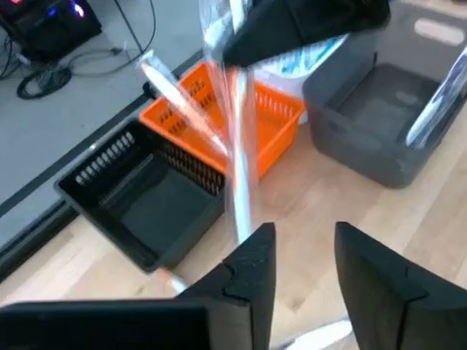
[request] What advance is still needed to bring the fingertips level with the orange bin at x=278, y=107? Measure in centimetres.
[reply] 25.9 centimetres
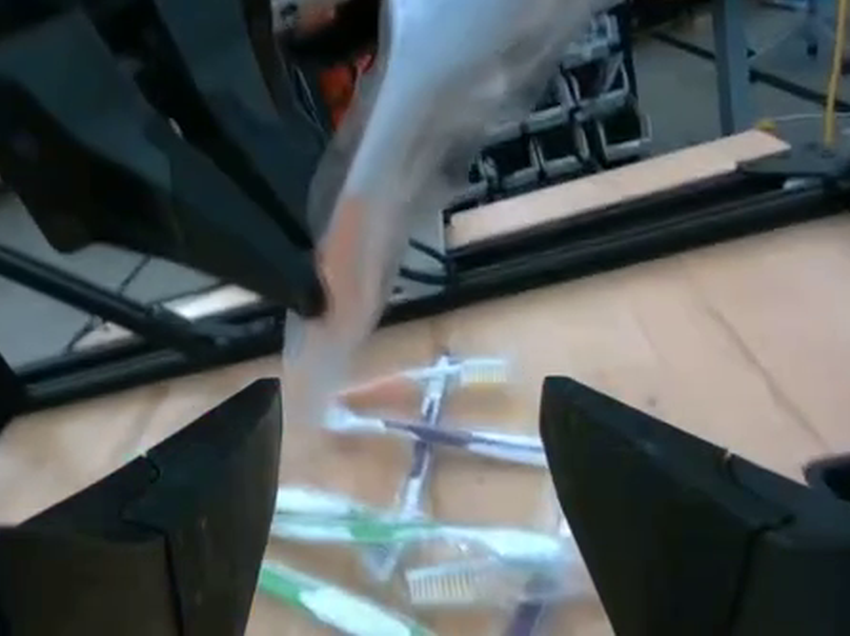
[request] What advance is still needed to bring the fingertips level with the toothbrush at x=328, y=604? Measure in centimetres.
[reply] 12.6 centimetres
